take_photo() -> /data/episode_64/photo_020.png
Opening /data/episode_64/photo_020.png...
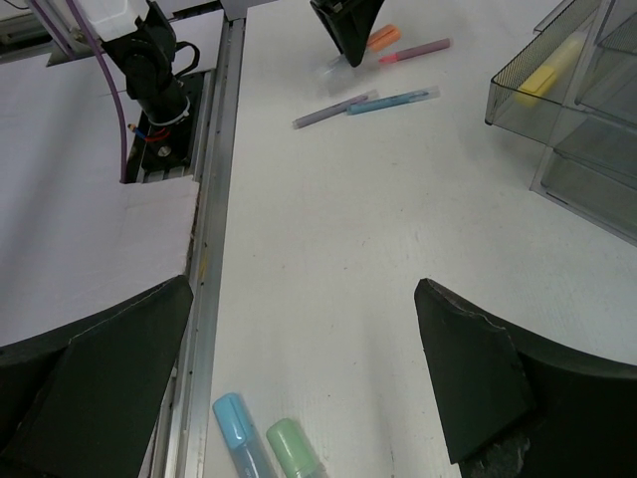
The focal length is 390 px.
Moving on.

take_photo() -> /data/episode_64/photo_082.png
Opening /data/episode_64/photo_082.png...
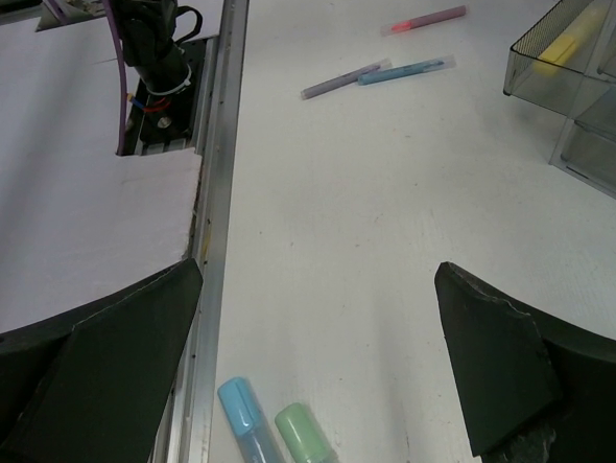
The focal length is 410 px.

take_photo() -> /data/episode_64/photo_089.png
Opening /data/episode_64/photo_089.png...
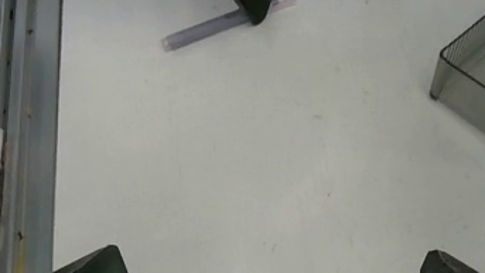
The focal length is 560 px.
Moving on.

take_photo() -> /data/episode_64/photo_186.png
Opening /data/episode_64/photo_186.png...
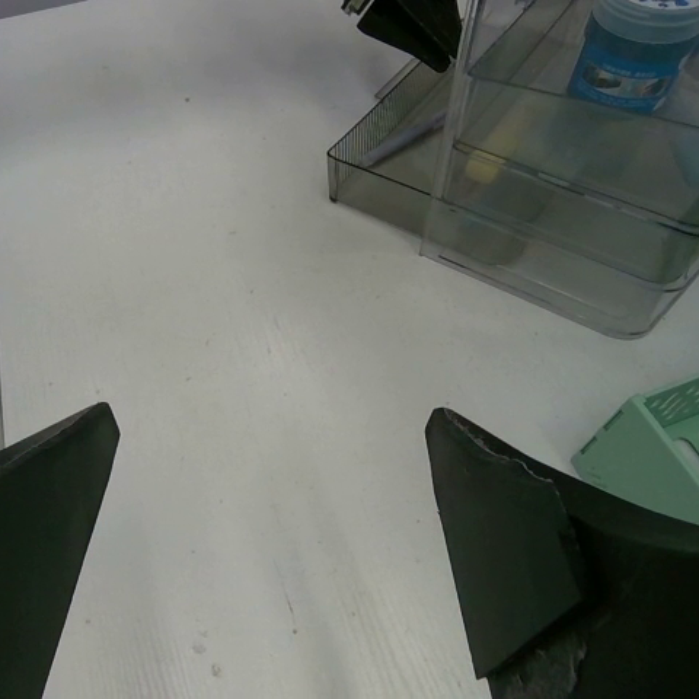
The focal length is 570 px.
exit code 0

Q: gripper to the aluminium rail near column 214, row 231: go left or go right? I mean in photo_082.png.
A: Pretty sure it's left.
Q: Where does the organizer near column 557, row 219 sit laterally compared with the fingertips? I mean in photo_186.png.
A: Something like 17.7 cm to the right.
